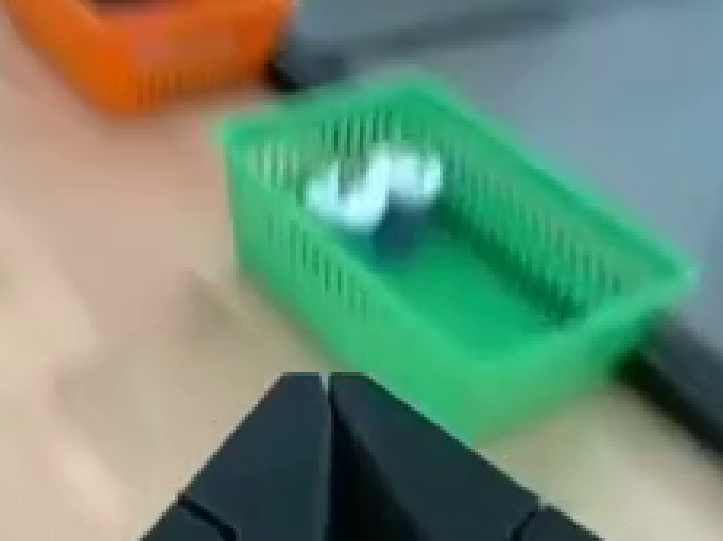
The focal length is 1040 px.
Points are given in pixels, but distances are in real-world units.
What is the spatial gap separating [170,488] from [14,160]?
0.195 meters

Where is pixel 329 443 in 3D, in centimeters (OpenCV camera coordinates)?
(-0.3, 1.4, 8.7)

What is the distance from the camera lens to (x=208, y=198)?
452 millimetres

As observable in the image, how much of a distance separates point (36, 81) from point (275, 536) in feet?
1.558

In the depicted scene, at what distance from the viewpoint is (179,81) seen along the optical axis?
49.1 centimetres

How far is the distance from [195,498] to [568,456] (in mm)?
315

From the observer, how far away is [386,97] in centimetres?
43.8

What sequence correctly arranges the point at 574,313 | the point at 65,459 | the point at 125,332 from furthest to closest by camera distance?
the point at 574,313 > the point at 125,332 > the point at 65,459

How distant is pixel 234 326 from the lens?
1.282 ft

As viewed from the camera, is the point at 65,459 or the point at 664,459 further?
the point at 664,459

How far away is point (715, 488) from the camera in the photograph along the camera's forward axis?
377 mm

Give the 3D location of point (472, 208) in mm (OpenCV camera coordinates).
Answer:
(44, -26, 440)

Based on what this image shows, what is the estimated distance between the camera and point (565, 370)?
14.56 inches

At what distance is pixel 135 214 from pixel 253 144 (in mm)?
67

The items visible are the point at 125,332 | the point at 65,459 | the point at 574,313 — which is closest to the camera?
the point at 65,459

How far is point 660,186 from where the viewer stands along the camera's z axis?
221.9 centimetres

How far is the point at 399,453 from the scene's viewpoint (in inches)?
3.39

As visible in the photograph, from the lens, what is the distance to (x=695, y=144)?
2382 millimetres

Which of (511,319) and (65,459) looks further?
(511,319)

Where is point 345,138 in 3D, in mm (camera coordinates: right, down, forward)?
(-8, -56, 435)

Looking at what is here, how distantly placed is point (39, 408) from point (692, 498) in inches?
8.83

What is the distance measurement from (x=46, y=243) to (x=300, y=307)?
10.9 centimetres
